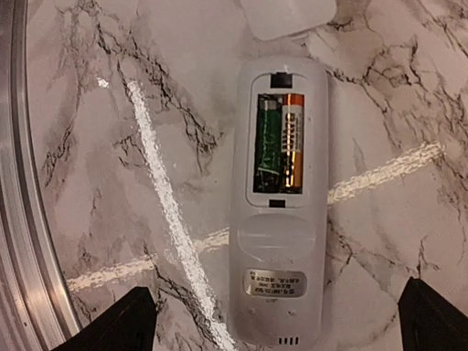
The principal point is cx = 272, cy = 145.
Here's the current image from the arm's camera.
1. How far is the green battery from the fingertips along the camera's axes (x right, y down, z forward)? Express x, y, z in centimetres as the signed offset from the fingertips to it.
-0.4, -4.7, 4.5
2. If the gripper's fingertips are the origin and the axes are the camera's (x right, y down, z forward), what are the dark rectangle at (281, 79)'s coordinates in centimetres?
0.3, -8.2, 5.2
